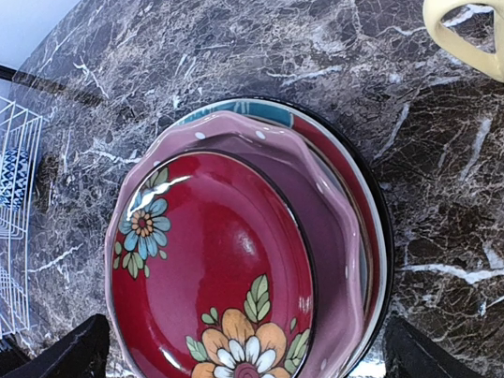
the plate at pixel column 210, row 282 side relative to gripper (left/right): Left
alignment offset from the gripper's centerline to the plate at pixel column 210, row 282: Left: 2.1 cm, down: 4.4 cm
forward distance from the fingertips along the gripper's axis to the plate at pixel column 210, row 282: 7.2 cm
